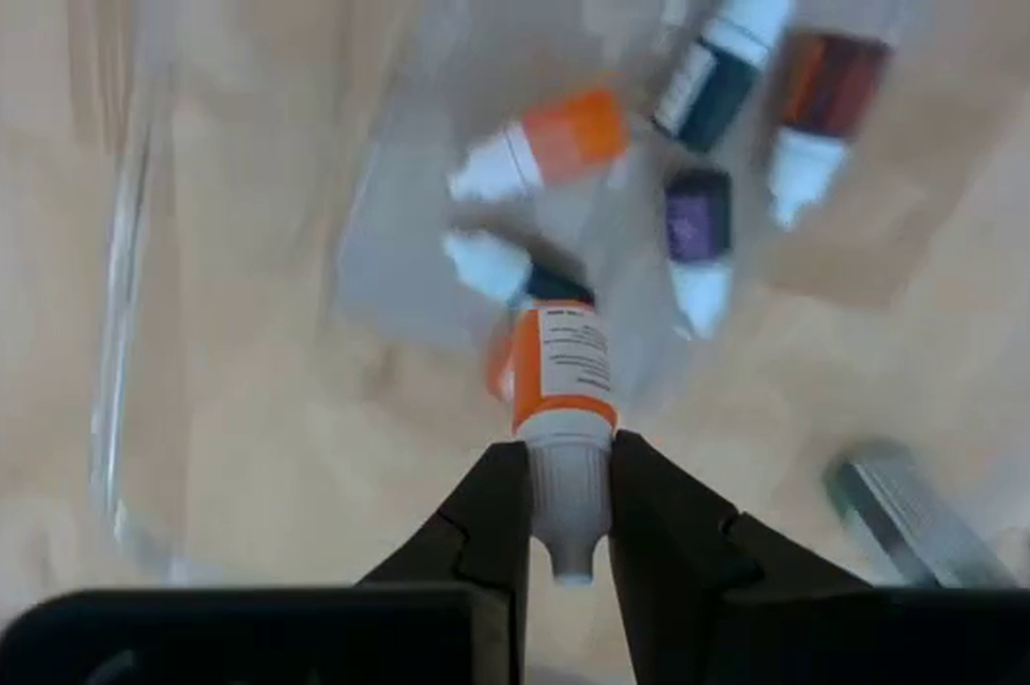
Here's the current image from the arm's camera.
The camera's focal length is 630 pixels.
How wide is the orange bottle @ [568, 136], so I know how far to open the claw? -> I'd estimate 1.9 centimetres.
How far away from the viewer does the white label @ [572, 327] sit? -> It's roughly 11.4 centimetres from the lens.
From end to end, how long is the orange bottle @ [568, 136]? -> Roughly 4.8 centimetres at its longest.
